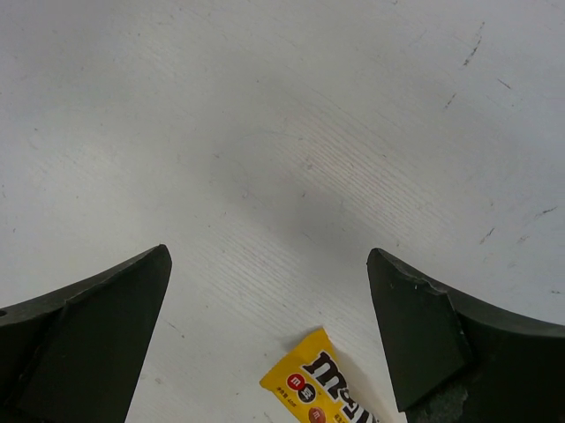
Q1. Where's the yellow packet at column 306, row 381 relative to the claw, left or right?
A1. right

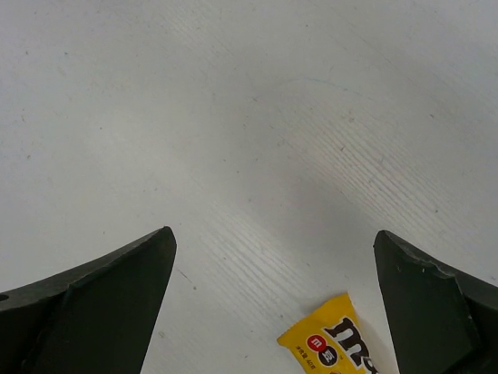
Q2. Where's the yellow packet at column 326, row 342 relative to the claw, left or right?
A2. right

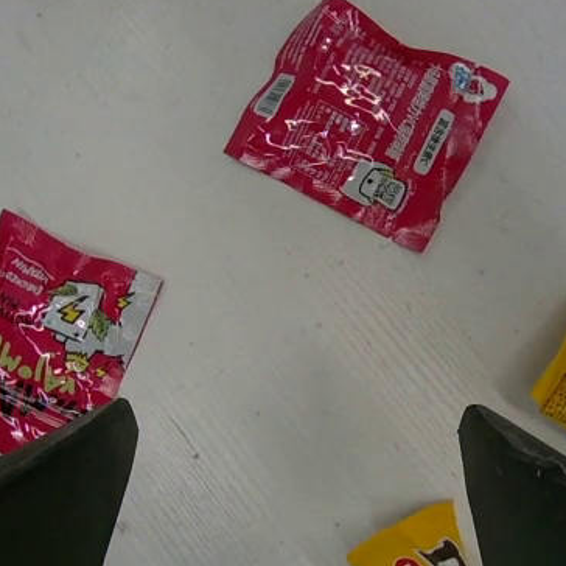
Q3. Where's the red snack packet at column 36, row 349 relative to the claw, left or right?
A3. left

